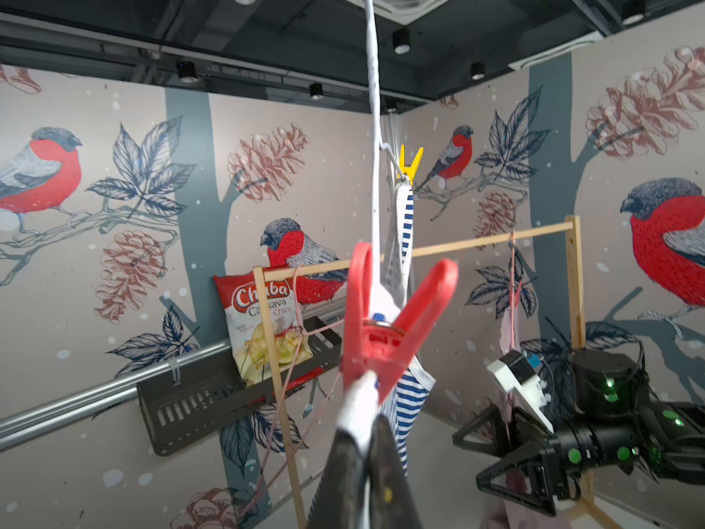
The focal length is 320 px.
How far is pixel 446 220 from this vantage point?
0.979 metres

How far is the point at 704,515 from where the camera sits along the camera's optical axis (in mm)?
677

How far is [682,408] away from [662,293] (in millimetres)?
347

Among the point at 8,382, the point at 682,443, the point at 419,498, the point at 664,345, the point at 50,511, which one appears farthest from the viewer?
the point at 419,498

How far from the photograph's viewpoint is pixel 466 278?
3.170 ft

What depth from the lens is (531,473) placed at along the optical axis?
14.45 inches

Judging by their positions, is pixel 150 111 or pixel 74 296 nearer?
pixel 74 296

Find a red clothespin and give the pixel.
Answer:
[386,326]

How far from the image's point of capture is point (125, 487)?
65.8 centimetres

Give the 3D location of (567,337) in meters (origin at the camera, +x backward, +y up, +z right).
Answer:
(-0.799, -0.165, 0.530)

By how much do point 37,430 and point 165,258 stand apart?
317 mm

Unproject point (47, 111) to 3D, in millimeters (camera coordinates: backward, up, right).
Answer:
(-534, 240, -511)

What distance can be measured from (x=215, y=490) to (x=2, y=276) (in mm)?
590

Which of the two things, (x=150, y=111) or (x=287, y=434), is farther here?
(x=150, y=111)

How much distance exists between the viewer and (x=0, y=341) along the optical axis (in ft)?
1.716

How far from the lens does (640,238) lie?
65.7 centimetres

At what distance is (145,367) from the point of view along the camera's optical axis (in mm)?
628

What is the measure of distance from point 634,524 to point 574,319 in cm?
42.2
